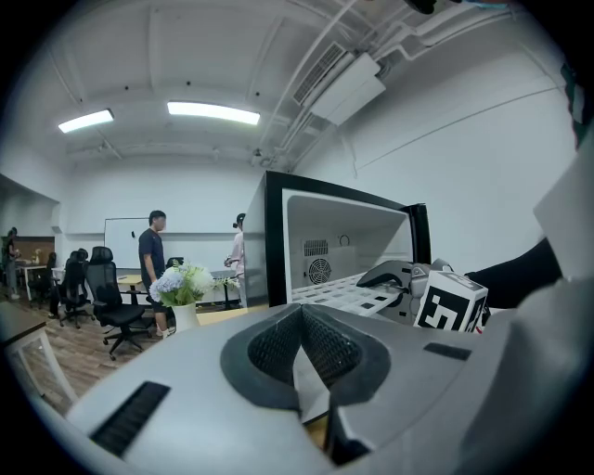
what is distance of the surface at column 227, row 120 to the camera 182.3 centimetres
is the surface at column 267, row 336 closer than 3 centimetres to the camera No
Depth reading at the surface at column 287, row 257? 16.3 centimetres
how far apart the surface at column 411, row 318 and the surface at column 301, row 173 330.0 centimetres
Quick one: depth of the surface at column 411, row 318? 14.4 centimetres
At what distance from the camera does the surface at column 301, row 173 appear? 306.3 centimetres
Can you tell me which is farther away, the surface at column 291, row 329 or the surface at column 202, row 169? The surface at column 202, row 169
